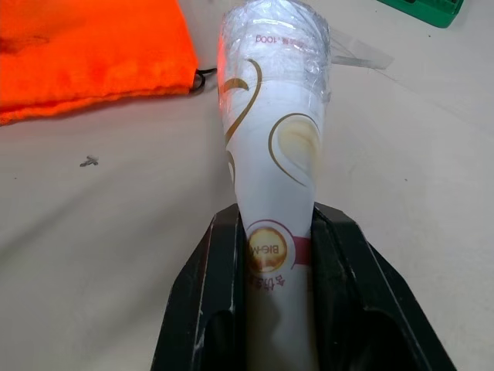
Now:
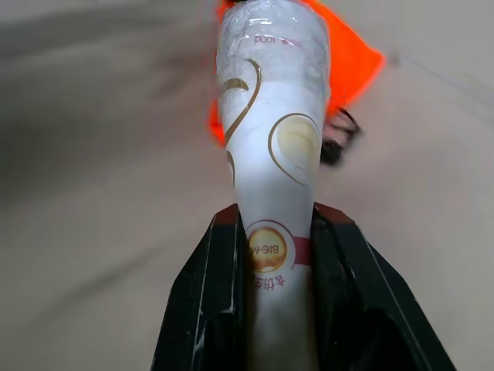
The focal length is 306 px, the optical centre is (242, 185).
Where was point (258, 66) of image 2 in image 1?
moved
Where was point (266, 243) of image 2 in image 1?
moved
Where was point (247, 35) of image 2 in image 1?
moved
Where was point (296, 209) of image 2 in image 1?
moved
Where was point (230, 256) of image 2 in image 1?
on the gripper
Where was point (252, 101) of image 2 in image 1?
moved
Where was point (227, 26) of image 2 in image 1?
moved
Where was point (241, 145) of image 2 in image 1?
moved
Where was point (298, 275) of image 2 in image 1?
moved
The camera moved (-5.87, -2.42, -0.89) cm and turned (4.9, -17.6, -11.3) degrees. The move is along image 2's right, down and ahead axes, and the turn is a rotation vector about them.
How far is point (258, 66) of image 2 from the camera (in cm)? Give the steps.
Match in image 1: it moved, so can't triangulate
Estimated depth ≈ 9.8 cm
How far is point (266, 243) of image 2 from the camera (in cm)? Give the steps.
Match in image 1: it moved, so can't triangulate
Estimated depth ≈ 7.1 cm
